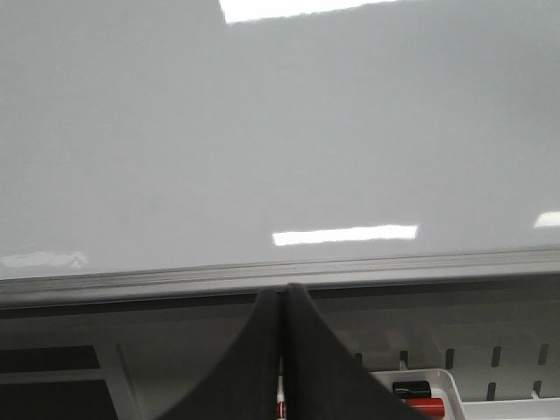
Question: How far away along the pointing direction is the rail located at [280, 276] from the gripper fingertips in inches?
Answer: Approx. 6.6 inches.

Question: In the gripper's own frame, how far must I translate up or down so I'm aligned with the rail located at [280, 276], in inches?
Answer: 3.4 inches down.

